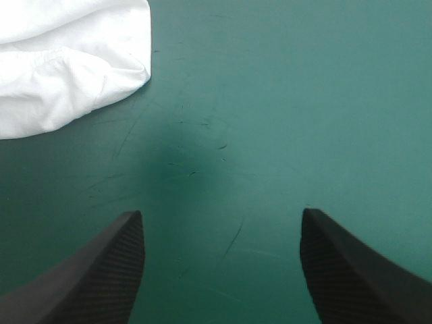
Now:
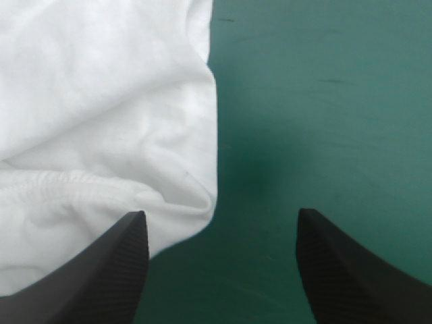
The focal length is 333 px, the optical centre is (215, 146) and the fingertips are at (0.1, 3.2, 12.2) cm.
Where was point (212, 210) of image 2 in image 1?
[145, 72]
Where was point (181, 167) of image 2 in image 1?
[126, 51]
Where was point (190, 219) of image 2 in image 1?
[128, 75]
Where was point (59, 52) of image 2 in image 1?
out of view
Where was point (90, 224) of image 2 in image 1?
[74, 77]
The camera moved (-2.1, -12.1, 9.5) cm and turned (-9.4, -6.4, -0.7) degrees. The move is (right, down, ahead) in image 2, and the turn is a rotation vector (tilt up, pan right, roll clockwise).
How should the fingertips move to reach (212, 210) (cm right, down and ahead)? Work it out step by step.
Match in image 1: (145, 72)
Lens distortion: small
Without the rotation = (145, 72) rotated by (9.4, 6.4, 0.7) degrees = (182, 13)
Shift in y = 13 - 210 = -197 px
Pixels from centre = 13 - 146 = -133 px
Depth = (focal length * move down - pixels from centre * move ahead) / shift = (333 * (-12.1) - (-133) * 9.5) / (-197) = (-4029.3 - (-1263.5)) / (-197) = -2765.8 / (-197) = 14.0 cm
Right of the camera = (x - centre x) * depth / focal length = (212 - 215) * 14.0 / 333 = -0.1 cm
Down from the camera = (y - centre y) * depth / focal length = (210 - 146) * 14.0 / 333 = 2.7 cm
From the fingertips = (right, down, depth) - fingertips = (-0.1, 2.7, 14.0) - (0.1, 3.2, 12.2) = (-0.2, -0.5, 1.8) cm
Between the fingers? no
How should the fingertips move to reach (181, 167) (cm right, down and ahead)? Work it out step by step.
Match in image 1: (126, 51)
Lens distortion: small
Without the rotation = (126, 51) rotated by (9.4, 6.4, 0.7) degrees = (162, -9)
Shift in y = -9 - 167 = -176 px
Pixels from centre = -9 - 146 = -155 px
Depth = (focal length * move down - pixels from centre * move ahead) / shift = (333 * (-12.1) - (-155) * 9.5) / (-176) = (-4029.3 - (-1472.5)) / (-176) = -2556.8 / (-176) = 14.5 cm
Right of the camera = (x - centre x) * depth / focal length = (181 - 215) * 14.5 / 333 = -1.5 cm
Down from the camera = (y - centre y) * depth / focal length = (167 - 146) * 14.5 / 333 = 0.9 cm
From the fingertips = (right, down, depth) - fingertips = (-1.5, 0.9, 14.5) - (0.1, 3.2, 12.2) = (-1.6, -2.3, 2.3) cm
Between the fingers? no
